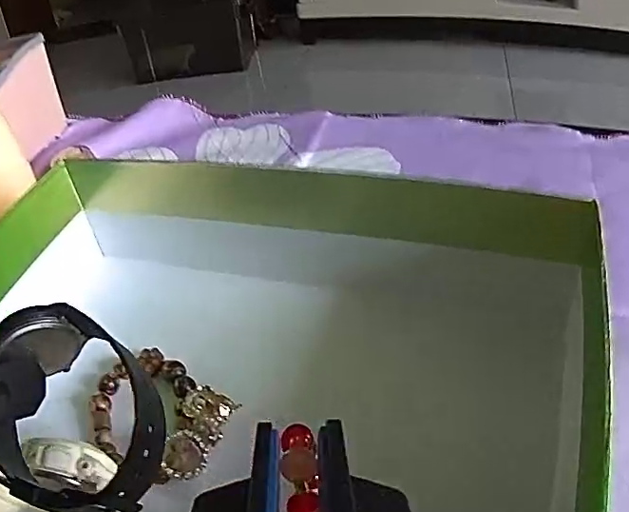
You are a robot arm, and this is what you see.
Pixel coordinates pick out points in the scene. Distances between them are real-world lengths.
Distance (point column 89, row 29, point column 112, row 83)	79 cm
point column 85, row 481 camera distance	19 cm
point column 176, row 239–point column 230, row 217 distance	4 cm
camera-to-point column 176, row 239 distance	31 cm
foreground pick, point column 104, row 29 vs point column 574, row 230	point column 574, row 230
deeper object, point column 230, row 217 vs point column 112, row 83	point column 112, row 83
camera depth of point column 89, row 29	235 cm
